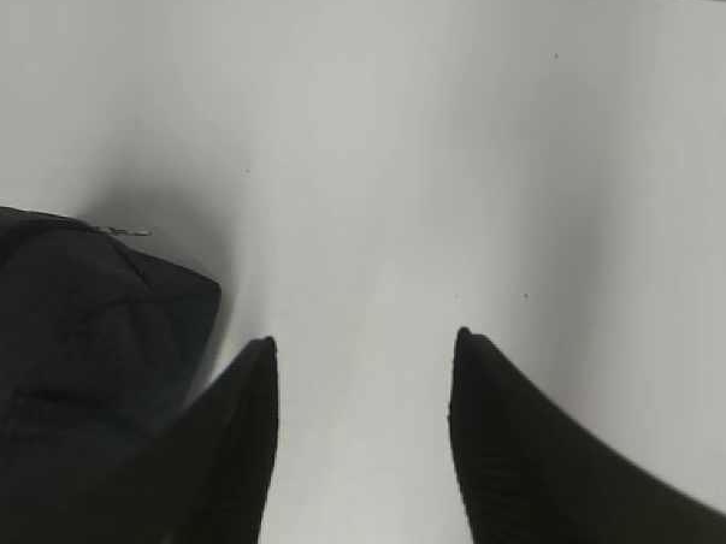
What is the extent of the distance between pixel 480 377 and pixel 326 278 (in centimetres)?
33.9

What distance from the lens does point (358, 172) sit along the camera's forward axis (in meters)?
0.440

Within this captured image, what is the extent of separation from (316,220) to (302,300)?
0.060m

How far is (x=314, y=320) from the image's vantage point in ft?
1.417

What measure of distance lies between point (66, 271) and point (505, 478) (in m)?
0.283

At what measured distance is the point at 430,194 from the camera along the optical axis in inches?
17.02

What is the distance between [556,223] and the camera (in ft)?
1.375

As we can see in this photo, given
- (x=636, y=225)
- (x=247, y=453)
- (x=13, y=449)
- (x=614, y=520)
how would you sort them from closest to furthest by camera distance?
(x=614, y=520)
(x=247, y=453)
(x=13, y=449)
(x=636, y=225)

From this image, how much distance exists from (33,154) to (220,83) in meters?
0.160

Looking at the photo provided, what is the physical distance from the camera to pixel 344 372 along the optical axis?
425mm

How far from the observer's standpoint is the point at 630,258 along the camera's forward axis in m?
0.411

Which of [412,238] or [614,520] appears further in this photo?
[412,238]

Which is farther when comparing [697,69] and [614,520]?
[697,69]

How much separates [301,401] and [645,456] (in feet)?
0.768

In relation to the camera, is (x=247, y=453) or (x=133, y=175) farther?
(x=133, y=175)

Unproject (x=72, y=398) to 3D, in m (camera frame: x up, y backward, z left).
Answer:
(-0.064, -0.305, 0.147)

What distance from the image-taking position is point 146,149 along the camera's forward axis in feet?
1.515

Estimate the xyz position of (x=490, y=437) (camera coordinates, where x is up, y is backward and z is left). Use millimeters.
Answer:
(-26, -94, -20)

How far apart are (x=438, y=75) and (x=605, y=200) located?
152 mm

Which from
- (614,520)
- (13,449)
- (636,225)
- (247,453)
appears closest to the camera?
(614,520)

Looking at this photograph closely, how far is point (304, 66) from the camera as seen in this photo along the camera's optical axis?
454 millimetres

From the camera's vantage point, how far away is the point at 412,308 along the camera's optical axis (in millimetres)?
424

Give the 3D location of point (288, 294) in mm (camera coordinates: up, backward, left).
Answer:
(-16, -436, 55)
